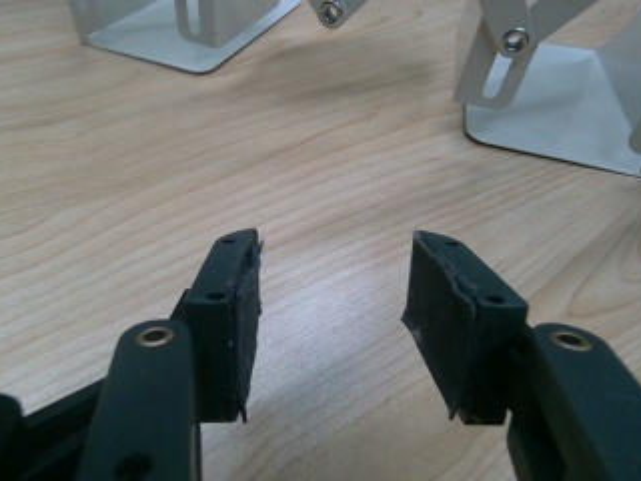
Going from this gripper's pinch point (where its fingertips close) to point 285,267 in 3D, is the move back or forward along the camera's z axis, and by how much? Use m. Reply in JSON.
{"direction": "forward", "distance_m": 0.039}

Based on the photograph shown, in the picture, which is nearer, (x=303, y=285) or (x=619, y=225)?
(x=303, y=285)

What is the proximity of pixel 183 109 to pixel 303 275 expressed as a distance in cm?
11.6

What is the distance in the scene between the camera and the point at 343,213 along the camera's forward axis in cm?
17.4

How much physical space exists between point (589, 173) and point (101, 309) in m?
0.214

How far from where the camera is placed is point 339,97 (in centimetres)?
23.3

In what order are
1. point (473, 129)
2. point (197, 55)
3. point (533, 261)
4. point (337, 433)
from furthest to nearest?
point (197, 55) > point (473, 129) > point (533, 261) > point (337, 433)

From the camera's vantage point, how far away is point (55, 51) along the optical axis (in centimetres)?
23.9

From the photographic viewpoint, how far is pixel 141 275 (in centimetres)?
14.4

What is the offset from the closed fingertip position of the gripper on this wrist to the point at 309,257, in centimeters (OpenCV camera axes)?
(-0.6, -0.1, 4.3)

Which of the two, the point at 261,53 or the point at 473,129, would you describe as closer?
the point at 473,129

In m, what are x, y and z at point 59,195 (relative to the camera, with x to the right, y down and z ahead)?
(-0.103, -0.018, 0.165)

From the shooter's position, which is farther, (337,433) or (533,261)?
(533,261)

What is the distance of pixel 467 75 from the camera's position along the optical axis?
19.0cm

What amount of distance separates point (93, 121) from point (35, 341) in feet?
0.382

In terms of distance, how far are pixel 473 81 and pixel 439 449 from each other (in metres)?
0.149

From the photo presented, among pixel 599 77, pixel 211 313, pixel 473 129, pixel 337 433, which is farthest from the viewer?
pixel 599 77

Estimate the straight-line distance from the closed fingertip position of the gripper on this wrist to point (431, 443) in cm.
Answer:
5.5

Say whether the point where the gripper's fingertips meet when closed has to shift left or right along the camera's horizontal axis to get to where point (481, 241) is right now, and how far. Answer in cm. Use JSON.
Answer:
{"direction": "right", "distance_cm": 5.9}

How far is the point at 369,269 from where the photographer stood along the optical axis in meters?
0.156

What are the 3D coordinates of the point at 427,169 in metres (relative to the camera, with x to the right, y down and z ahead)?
(0.048, -0.032, 0.198)

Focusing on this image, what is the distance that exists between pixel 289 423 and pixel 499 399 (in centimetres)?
6.2

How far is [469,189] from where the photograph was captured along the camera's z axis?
0.191m

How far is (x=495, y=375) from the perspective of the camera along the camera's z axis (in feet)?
0.240

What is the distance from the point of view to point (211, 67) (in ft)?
0.788

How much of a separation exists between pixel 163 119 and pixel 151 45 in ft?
0.259

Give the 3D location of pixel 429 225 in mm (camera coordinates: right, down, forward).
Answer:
(43, -6, 175)
